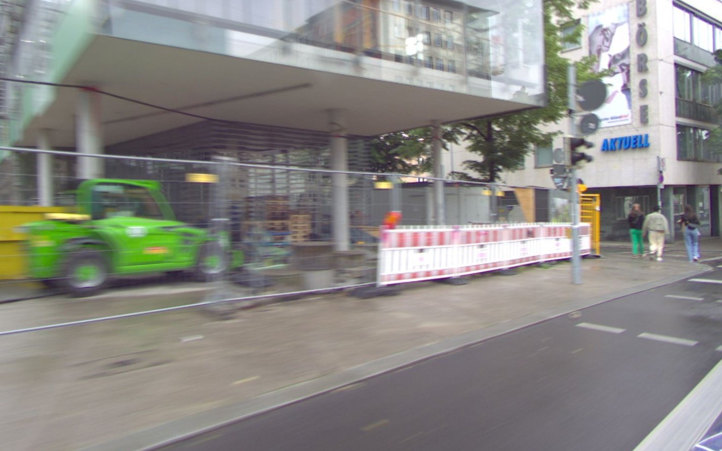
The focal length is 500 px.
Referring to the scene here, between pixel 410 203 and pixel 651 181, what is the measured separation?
12.4 metres

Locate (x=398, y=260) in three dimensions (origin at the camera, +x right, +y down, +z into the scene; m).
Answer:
(0.75, 0.67, 10.40)

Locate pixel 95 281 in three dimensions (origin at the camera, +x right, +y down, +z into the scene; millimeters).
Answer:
(-4386, 898, 7920)

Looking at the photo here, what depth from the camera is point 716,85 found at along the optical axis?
31353 millimetres

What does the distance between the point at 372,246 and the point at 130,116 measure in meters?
9.66

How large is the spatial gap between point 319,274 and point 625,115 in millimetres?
24260

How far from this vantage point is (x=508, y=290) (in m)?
11.8

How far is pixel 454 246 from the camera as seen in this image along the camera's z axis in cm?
1005

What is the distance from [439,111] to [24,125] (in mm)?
14210

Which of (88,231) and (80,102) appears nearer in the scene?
(88,231)

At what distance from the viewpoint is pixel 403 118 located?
59.9 feet

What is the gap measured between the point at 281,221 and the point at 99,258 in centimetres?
787

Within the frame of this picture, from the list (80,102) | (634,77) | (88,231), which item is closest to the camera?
(88,231)

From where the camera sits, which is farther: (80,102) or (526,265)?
(526,265)

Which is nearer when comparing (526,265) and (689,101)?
(526,265)

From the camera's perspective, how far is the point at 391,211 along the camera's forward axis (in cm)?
2484

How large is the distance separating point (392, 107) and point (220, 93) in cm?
566

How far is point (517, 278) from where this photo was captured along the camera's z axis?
10918 mm

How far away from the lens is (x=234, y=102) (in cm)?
1386

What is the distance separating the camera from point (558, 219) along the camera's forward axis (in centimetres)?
1445

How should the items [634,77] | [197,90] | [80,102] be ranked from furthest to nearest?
[634,77]
[197,90]
[80,102]

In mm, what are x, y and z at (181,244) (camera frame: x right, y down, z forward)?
(-3328, 350, 9028)

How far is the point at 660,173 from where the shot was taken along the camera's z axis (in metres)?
26.1
